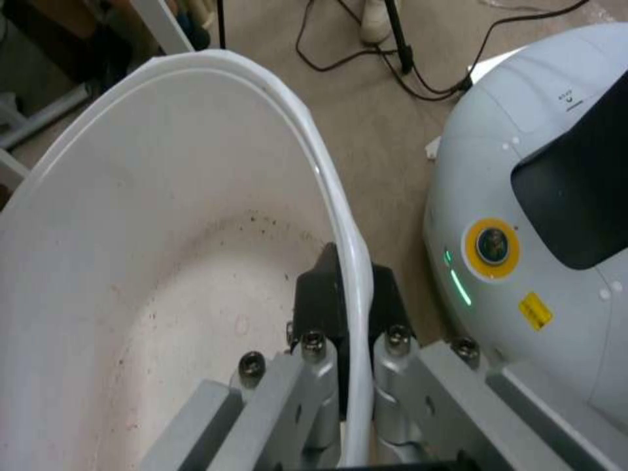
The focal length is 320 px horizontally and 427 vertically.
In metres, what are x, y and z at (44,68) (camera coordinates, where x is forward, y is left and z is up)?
(1.636, 1.415, 0.655)

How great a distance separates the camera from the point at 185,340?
235 mm

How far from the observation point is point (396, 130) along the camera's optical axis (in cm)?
99.9

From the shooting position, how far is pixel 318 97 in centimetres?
112.7

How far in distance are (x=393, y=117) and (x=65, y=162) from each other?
3.085 feet

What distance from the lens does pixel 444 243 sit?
631mm

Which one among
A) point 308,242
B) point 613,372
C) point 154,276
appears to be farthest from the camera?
point 613,372

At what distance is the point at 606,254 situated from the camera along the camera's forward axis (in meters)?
0.50

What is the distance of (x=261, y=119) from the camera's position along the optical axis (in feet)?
0.63

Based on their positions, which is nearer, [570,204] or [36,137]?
[570,204]

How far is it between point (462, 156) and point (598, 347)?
0.32 meters

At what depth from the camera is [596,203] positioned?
520 millimetres

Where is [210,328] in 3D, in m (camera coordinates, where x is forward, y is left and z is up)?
(0.232, 0.076, -0.051)

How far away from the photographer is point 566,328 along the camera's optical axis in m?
0.49

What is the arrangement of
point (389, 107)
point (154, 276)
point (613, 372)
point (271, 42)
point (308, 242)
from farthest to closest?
point (271, 42) → point (389, 107) → point (613, 372) → point (154, 276) → point (308, 242)

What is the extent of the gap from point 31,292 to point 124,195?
77mm

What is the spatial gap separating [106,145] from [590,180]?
0.69 meters

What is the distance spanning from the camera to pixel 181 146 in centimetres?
22.9

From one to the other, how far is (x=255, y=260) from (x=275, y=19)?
130.7 centimetres

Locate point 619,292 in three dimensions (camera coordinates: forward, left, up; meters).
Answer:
(0.479, -0.465, -0.066)

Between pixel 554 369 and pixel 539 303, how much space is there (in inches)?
3.09

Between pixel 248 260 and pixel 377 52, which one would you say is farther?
pixel 377 52

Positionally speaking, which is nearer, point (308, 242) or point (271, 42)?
point (308, 242)
